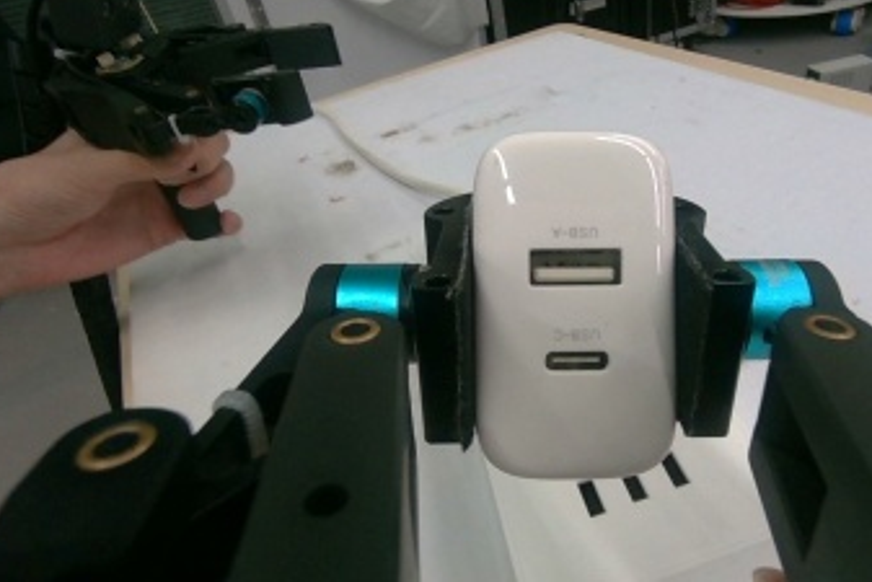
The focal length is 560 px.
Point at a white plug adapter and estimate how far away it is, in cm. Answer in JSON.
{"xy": [573, 203], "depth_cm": 9.7}
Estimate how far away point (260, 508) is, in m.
0.049
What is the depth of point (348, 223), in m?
0.390
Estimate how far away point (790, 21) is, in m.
2.752
